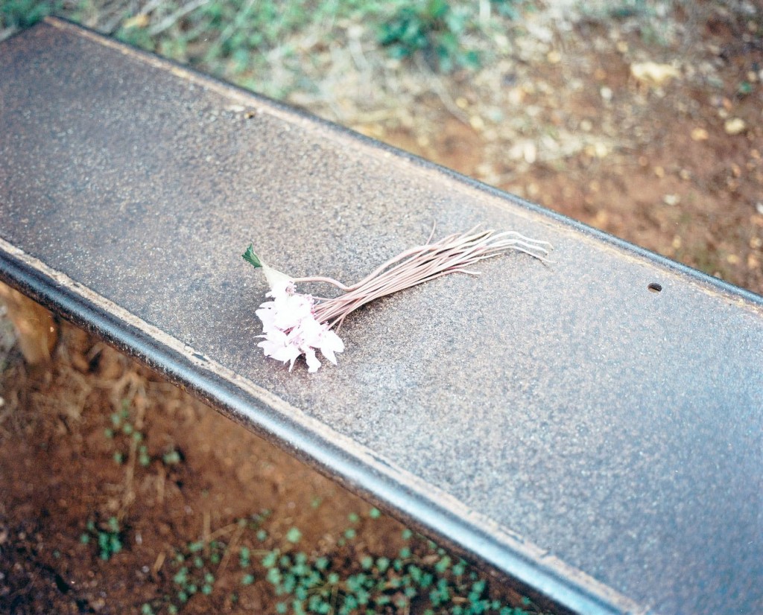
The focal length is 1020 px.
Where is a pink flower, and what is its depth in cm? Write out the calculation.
Position in the image: (295, 328)
Edges: (266, 295), (334, 364)
Span in the image = √((334 - 266)² + (364 - 295)²) = 97 px
Actual span ≈ 5.1 cm
Distance = focal length · actual span / span in the image = 1020 · 5.1 / 97 = 53.6 cm
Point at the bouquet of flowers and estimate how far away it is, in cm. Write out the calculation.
Position in the image: (395, 275)
Edges: (262, 330), (546, 243)
Span in the image = √((546 - 262)² + (330 - 243)²) = 297 px
Actual span ≈ 16.4 cm
Distance = focal length · actual span / span in the image = 1020 · 16.4 / 297 = 56.3 cm
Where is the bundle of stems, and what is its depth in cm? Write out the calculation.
Position in the image: (423, 268)
Edges: (316, 304), (547, 243)
Span in the image = √((547 - 316)² + (304 - 243)²) = 239 px
Actual span ≈ 13.9 cm
Distance = focal length · actual span / span in the image = 1020 · 13.9 / 239 = 59.3 cm
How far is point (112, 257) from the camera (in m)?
0.60
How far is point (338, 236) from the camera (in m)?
0.61
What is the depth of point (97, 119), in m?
0.68
